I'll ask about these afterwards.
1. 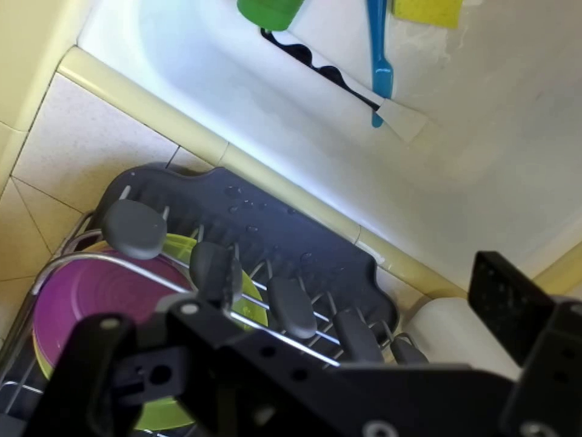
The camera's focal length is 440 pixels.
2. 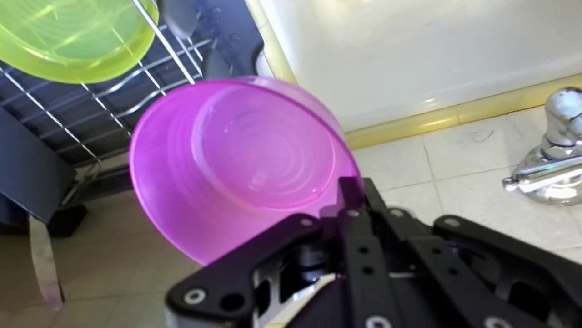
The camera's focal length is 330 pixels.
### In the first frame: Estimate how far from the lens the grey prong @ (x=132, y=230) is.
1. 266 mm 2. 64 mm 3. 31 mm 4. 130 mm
1. 266 mm

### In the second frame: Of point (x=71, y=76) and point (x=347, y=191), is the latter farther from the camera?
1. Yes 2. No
2. No

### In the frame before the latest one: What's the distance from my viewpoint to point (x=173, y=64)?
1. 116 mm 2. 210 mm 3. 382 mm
3. 382 mm

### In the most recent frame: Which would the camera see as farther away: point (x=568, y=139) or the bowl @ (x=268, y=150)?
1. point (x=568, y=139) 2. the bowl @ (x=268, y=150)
1. point (x=568, y=139)

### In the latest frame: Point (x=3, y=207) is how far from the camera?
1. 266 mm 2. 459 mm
2. 459 mm

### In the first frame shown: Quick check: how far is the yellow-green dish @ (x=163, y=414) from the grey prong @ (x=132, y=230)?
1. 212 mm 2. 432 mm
1. 212 mm

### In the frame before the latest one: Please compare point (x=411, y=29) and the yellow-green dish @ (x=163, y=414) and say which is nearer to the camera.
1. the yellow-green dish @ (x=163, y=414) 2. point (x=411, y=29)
1. the yellow-green dish @ (x=163, y=414)

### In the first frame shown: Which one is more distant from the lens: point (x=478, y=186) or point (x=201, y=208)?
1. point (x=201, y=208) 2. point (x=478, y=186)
2. point (x=478, y=186)

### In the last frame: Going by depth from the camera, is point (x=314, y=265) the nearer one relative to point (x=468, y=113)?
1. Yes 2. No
1. Yes

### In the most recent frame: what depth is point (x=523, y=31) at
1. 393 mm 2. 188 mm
1. 393 mm

